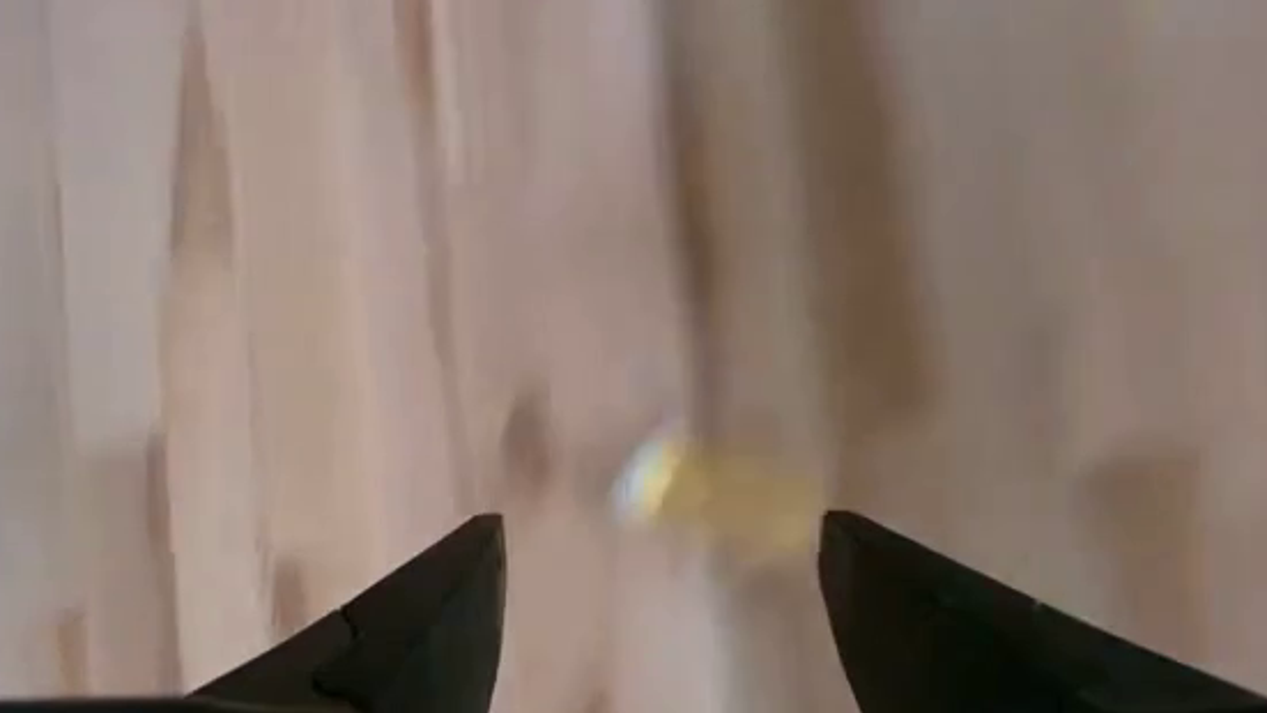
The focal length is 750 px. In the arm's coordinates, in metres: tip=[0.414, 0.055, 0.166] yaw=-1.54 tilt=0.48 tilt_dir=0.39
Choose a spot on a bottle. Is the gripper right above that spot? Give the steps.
Bottle: pixel (716, 488)
Where the gripper would land: (717, 505)
Error right in the image ≈ -0.001 m
Error up in the image ≈ 0.006 m
Image right, in the arm's axes = (cos(yaw), sin(yaw)) = (cos(-1.54), sin(-1.54)) = (0.031, -1.000)
Image up, in the arm's axes = (-sin(yaw), cos(yaw)) = (1.000, 0.031)
Move = error right · image right + error up · image up = -0.001 · (0.031, -1.000) + 0.006 · (1.000, 0.031) = (0.006, 0.001) m
Goal = tip + move = (0.414, 0.055) + (0.006, 0.001) = (0.420, 0.056) m
Length of the move = √(0.006² + 0.001²) = 0.006 m
Lined up (within 0.02 m)? 0.006 < 0.02, so yes
